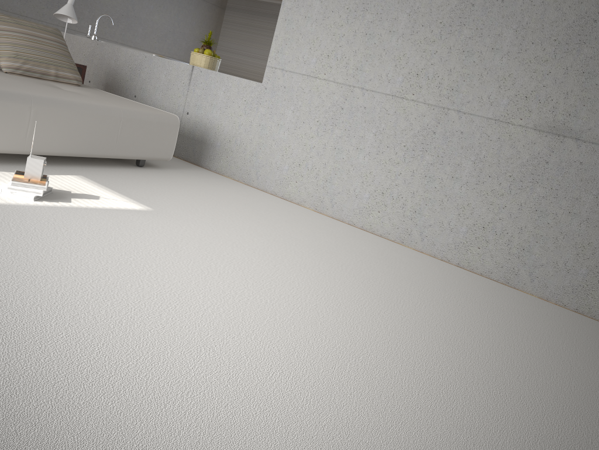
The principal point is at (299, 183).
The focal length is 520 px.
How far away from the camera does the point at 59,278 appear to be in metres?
2.14

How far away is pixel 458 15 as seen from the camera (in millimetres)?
4132

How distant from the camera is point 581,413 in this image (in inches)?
85.2

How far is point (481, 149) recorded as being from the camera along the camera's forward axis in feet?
13.3

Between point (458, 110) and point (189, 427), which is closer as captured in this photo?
point (189, 427)

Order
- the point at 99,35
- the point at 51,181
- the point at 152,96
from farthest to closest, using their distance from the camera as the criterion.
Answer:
1. the point at 99,35
2. the point at 152,96
3. the point at 51,181

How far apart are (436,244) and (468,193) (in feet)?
1.60

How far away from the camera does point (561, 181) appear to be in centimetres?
376

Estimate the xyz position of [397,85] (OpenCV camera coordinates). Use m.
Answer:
(0.83, -0.83, 4.40)

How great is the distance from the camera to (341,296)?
2.79 meters

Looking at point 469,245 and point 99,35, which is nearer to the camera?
point 469,245

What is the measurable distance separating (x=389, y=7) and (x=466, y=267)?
226 cm

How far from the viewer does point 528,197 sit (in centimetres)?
387

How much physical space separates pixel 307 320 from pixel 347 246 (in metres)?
1.53

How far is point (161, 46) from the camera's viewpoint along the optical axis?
373 inches

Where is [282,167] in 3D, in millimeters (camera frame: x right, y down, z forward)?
(-161, -157, 4995)

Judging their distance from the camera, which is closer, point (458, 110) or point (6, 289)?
point (6, 289)

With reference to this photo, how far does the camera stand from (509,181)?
3.95 metres

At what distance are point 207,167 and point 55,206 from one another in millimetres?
2528

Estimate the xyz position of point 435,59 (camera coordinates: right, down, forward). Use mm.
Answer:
(1112, -1013, 4228)

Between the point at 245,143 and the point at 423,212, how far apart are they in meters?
1.94

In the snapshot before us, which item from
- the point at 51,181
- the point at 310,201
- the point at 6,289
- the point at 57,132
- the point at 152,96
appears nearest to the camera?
the point at 6,289

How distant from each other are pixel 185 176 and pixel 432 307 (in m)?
2.70
